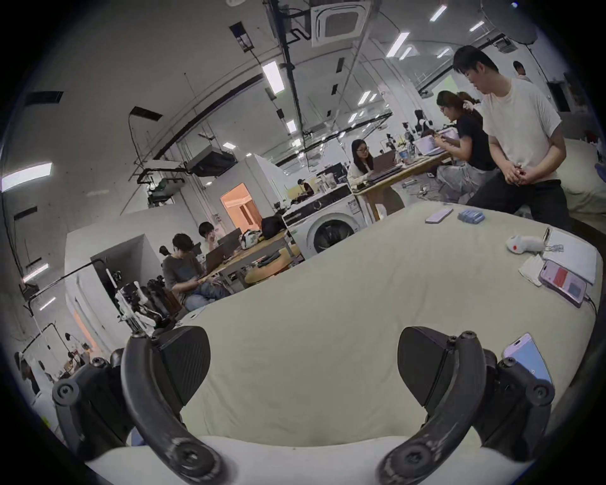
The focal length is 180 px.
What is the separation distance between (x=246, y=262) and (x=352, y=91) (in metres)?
8.366

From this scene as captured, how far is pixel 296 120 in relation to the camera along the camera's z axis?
20.090 ft

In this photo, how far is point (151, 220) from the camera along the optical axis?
13.438 feet

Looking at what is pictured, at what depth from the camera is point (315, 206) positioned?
4.469ft

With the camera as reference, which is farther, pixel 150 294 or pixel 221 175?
pixel 221 175

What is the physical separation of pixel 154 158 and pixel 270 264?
13.812 ft

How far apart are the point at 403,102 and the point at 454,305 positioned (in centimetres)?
664.9

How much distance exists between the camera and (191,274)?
172.7cm

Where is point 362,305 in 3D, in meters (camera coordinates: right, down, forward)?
(0.174, 0.182, 0.485)

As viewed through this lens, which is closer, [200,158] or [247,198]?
[200,158]

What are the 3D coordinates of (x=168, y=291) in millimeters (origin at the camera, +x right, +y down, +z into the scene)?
(-3550, 1279, 3746)

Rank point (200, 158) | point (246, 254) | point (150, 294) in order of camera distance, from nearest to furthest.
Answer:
point (246, 254) → point (150, 294) → point (200, 158)

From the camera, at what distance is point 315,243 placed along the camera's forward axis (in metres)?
1.458

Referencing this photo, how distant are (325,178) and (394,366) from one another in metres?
1.411

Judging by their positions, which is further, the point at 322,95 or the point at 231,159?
the point at 322,95

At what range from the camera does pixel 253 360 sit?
18.41 inches

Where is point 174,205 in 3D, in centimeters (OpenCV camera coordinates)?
(-449.6, -131.7, 516.8)

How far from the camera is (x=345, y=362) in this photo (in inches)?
13.18

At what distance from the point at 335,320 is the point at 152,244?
5.434m

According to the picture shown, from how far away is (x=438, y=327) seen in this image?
279 mm

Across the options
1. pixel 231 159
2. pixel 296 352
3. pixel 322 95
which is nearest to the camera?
pixel 296 352

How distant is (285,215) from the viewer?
4.614 feet

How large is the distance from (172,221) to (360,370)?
6.394 meters
